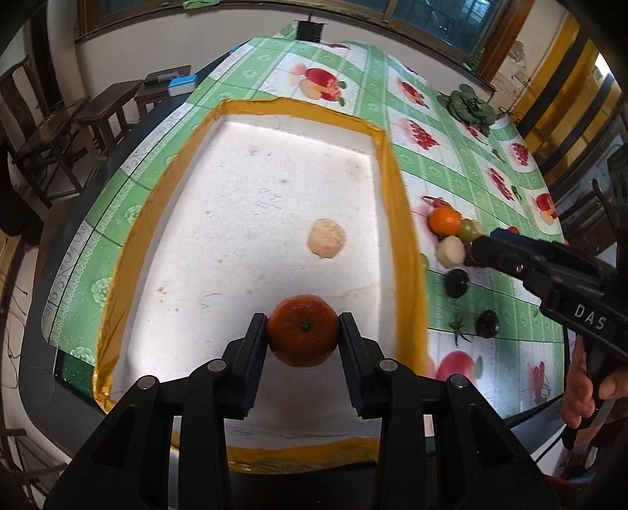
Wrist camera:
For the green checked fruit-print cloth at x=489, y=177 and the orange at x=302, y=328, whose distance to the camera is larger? The green checked fruit-print cloth.
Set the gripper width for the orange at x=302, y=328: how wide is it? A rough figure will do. 3 centimeters.
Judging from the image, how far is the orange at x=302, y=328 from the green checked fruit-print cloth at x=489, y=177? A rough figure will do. 47 centimeters.
